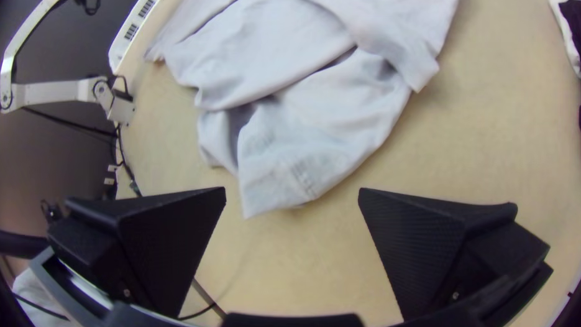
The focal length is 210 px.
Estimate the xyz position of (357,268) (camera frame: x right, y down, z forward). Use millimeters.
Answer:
(63, 102, 180)

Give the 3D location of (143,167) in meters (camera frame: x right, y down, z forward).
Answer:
(-0.279, 0.016, 0.338)

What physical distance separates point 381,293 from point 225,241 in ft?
0.603

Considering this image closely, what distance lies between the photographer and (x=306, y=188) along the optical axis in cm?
17.5

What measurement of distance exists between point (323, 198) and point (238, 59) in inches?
8.21

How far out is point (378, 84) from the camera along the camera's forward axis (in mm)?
171

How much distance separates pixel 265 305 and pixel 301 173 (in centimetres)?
17.4

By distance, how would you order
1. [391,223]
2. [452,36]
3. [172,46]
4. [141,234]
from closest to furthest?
[141,234], [391,223], [452,36], [172,46]

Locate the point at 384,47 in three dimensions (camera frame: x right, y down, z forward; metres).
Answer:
(0.084, -0.100, 0.155)

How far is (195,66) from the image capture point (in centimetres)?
29.8

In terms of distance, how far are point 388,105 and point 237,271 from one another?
9.67 inches

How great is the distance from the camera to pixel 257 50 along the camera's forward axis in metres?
0.247

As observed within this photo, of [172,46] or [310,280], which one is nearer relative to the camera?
[310,280]

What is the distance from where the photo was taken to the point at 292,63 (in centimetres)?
21.8

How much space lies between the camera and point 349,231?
187 millimetres

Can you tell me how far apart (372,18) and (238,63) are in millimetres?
180

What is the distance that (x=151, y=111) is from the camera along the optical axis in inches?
13.57

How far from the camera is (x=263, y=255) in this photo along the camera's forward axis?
22.0 centimetres

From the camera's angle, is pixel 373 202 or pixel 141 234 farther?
pixel 373 202

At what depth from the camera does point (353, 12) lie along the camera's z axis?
164 millimetres

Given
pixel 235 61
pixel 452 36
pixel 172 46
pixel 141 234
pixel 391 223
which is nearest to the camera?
pixel 141 234

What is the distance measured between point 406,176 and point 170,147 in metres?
0.324

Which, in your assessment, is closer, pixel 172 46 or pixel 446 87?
pixel 446 87
